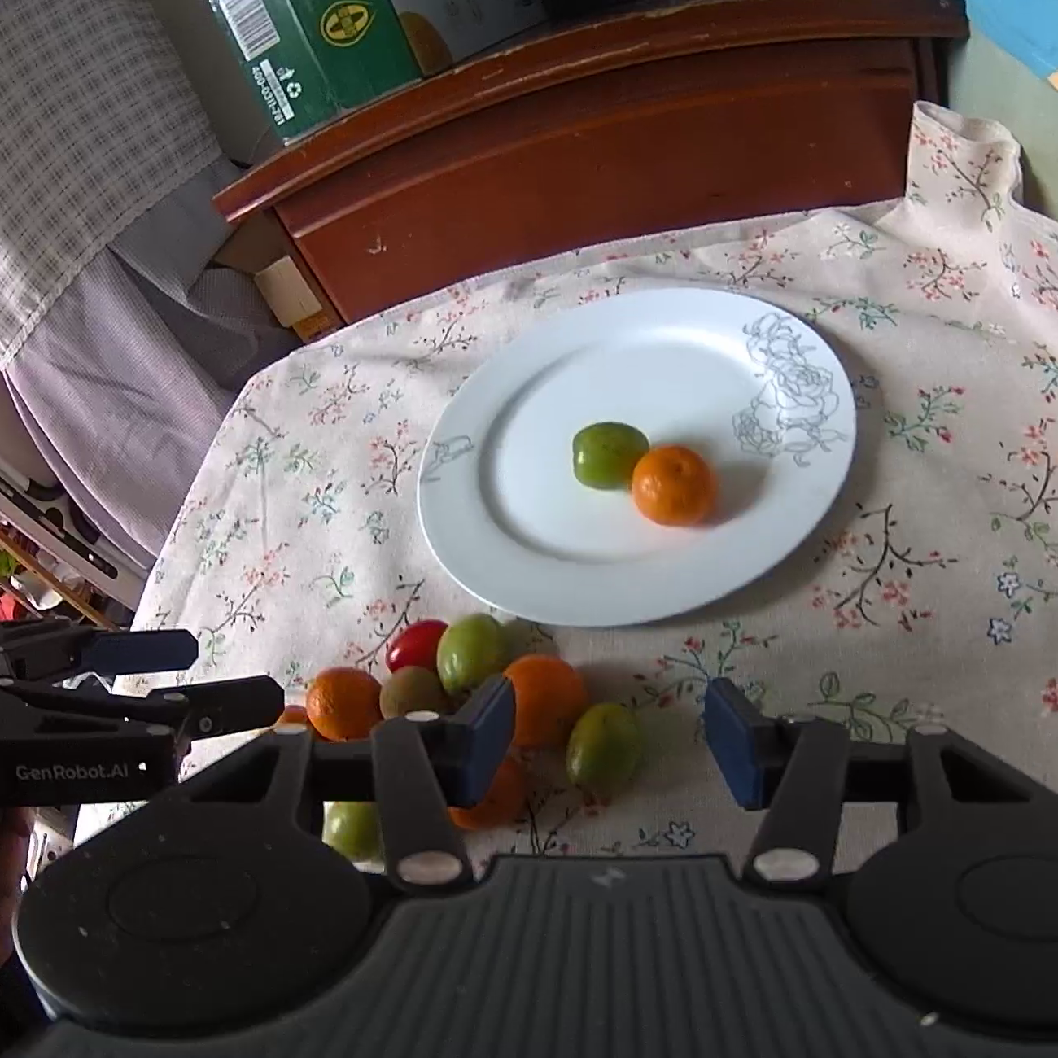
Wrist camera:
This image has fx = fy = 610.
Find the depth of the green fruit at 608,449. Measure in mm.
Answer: 241 mm.
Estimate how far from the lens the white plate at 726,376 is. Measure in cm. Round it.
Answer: 28 cm.
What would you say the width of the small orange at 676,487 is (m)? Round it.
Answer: 0.03 m.
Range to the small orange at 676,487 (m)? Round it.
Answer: 0.22 m.
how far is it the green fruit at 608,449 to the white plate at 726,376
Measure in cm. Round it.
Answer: 8 cm.
